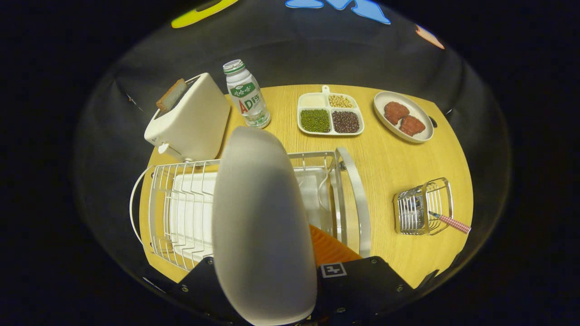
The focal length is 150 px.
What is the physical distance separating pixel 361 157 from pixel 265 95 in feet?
1.16

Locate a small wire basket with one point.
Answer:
[423,208]

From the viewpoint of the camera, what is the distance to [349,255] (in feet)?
0.26

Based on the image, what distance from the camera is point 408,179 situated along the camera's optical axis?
25.7cm

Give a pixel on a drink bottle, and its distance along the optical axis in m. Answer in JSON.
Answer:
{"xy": [247, 95], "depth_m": 0.237}

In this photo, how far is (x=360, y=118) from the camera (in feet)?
1.05

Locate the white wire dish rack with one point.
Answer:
(181,213)

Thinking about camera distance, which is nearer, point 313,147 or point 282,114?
point 313,147

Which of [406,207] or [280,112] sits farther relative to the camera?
[280,112]

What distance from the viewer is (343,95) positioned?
362 millimetres

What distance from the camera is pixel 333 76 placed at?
424 mm

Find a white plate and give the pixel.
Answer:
(263, 217)

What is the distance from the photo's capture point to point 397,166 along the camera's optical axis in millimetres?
274

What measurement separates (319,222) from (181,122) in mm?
312

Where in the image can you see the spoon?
(451,222)

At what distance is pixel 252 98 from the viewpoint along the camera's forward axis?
25.0 centimetres

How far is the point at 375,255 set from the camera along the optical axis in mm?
199

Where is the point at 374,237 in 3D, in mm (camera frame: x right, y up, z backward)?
(148, -146, -217)

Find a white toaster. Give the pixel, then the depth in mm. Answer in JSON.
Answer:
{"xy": [190, 120], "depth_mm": 209}

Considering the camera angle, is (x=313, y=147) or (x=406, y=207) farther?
(x=313, y=147)

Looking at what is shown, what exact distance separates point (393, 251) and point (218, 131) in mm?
490

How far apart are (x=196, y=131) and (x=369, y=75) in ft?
1.93

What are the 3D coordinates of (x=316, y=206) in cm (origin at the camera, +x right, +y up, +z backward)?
(3.9, -7.6, -25.2)
